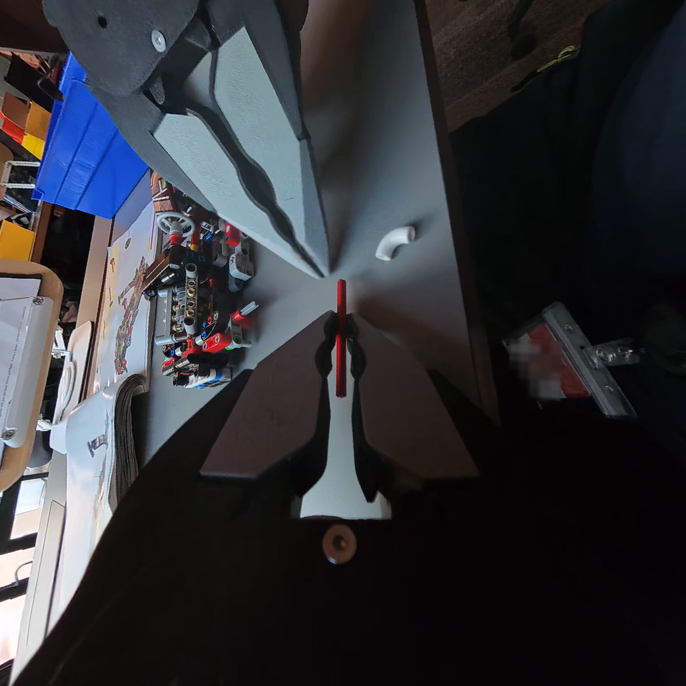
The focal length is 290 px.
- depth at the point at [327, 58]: 20.4 cm
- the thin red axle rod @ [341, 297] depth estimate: 14.5 cm
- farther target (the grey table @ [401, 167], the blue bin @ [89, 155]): The blue bin
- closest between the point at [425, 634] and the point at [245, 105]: The point at [425, 634]
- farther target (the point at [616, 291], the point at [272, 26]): The point at [616, 291]
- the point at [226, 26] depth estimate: 10.9 cm
